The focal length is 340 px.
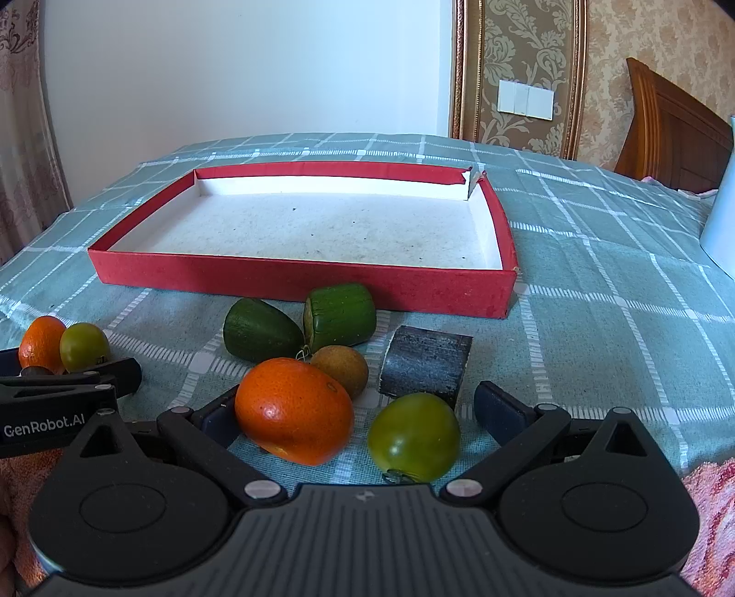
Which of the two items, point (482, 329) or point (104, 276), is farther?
point (104, 276)

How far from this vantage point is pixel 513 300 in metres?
0.211

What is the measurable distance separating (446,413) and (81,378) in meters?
0.149

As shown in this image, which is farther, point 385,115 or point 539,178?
point 385,115

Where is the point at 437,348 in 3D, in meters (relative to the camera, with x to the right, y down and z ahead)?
(0.029, 0.017, 0.136)

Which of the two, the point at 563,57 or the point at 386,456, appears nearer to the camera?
the point at 386,456

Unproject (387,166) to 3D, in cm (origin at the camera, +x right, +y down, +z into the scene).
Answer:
(2.4, -14.2, 32.8)

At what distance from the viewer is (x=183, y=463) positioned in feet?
0.227

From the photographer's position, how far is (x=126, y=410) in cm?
14.3

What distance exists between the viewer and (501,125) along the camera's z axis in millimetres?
756

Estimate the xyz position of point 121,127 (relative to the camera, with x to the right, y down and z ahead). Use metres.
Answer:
(-0.711, -0.525, 0.716)

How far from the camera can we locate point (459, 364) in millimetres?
131

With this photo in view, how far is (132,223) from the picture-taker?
259 millimetres

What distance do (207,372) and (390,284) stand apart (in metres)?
0.109

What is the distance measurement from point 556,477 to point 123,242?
333 mm

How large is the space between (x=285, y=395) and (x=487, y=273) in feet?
0.402

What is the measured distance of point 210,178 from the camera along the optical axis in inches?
13.73

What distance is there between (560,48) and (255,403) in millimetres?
1045

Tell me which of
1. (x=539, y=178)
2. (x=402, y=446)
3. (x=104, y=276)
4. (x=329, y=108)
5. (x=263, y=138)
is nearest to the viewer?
(x=402, y=446)

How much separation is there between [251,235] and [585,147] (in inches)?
42.15

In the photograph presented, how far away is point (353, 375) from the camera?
0.147 meters

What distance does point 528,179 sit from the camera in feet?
1.374

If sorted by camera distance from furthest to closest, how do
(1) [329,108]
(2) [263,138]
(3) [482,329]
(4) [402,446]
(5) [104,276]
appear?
1. (1) [329,108]
2. (2) [263,138]
3. (5) [104,276]
4. (3) [482,329]
5. (4) [402,446]
